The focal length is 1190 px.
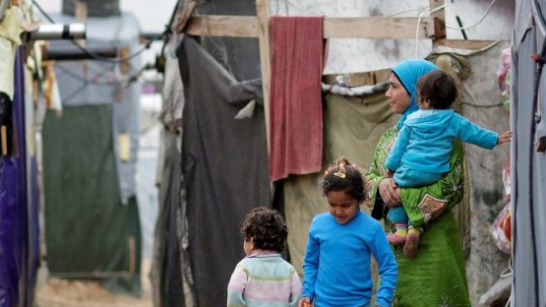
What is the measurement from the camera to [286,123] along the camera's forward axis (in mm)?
9677

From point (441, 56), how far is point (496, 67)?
421 millimetres

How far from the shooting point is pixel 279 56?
384 inches

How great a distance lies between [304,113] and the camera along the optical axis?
9594 mm

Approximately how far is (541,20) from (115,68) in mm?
14981

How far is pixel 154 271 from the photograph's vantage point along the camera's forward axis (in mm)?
15689

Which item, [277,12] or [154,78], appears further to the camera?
[154,78]

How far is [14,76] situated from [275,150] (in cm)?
285

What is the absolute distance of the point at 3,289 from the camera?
1123cm

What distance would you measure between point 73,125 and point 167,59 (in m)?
6.02

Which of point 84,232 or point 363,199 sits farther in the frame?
point 84,232

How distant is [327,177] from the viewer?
22.3 feet

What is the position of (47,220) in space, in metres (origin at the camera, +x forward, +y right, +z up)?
(20.04, -3.81, -1.14)

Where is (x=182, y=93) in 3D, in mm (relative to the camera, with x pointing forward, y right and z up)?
(12315, -940, 618)

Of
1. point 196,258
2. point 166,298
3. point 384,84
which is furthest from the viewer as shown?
point 166,298

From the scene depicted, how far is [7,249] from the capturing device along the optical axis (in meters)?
11.8

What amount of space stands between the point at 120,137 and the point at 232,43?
980 cm

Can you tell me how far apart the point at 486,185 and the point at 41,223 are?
411 inches

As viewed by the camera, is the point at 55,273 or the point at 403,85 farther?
the point at 55,273

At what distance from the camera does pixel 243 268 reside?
6954 millimetres

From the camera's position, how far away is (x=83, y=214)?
2006cm

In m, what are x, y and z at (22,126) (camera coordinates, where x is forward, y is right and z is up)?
(12.96, -2.75, 0.30)

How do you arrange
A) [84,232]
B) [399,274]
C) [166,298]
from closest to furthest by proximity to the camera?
[399,274], [166,298], [84,232]
